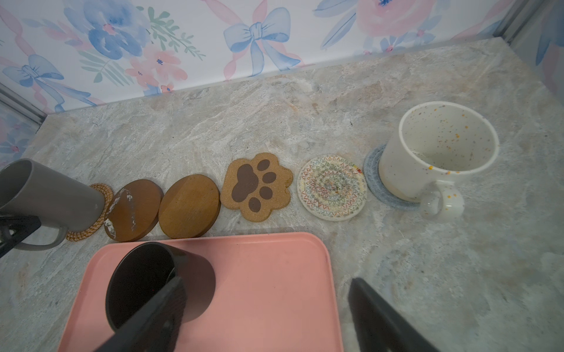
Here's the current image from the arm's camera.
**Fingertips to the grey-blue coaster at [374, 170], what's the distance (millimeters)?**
276 mm

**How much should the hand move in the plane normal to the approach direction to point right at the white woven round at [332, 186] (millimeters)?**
105 mm to the right, 65 mm down

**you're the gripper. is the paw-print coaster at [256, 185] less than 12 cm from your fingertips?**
No

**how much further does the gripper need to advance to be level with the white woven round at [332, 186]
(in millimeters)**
204 mm

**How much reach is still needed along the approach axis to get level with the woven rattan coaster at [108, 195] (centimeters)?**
26.8 cm

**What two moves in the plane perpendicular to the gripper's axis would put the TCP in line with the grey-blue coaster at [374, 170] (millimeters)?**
169 mm to the right, 43 mm down

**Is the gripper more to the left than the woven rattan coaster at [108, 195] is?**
No

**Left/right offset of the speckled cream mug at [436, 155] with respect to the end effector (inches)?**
9.5 in to the right

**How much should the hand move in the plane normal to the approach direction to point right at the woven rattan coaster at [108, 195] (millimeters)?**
301 mm to the left, 117 mm down

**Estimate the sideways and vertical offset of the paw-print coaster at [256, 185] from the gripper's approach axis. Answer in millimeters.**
14 mm to the left, 76 mm down

